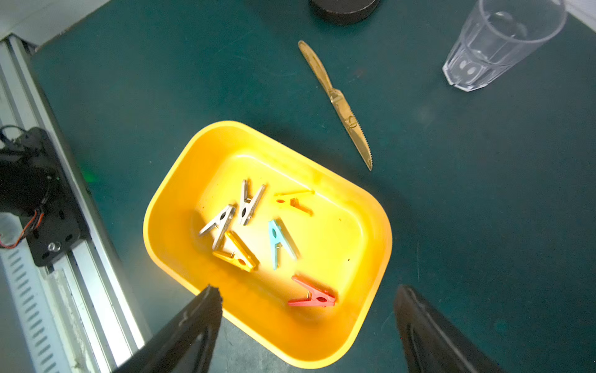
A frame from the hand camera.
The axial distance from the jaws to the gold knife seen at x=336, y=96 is 0.281 m.
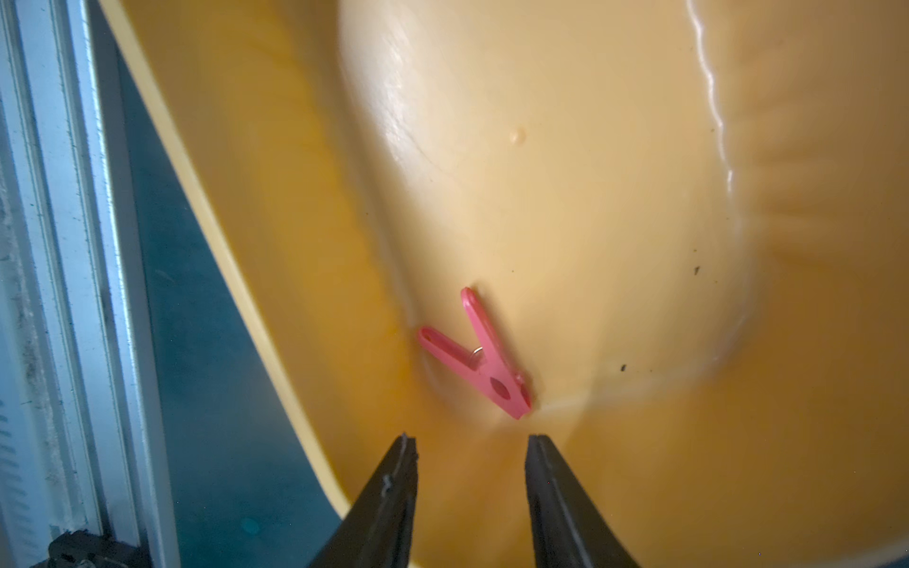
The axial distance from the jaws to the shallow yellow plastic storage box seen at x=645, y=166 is 0.067 m.
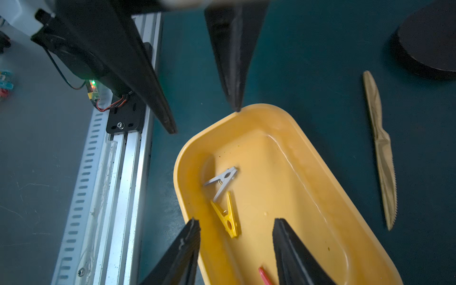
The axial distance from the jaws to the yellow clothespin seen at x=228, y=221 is 0.095 m.
